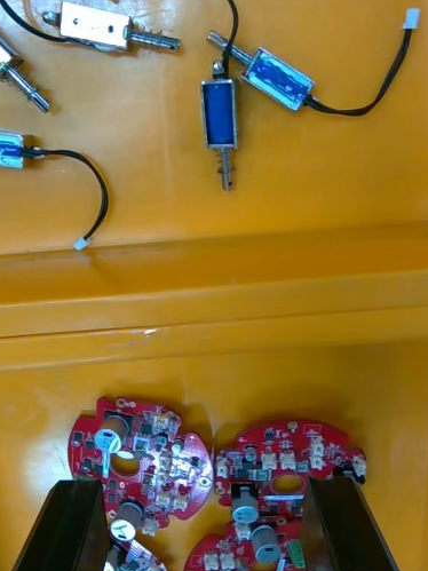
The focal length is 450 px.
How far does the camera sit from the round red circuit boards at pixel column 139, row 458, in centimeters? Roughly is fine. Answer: 27 cm.
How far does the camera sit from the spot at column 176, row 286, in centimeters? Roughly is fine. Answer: 18 cm.
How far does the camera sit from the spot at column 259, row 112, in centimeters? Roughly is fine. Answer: 22 cm.
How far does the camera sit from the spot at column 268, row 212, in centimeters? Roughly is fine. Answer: 23 cm.
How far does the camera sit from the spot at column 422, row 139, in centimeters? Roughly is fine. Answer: 22 cm.
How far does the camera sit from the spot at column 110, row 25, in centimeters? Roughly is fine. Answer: 19 cm.
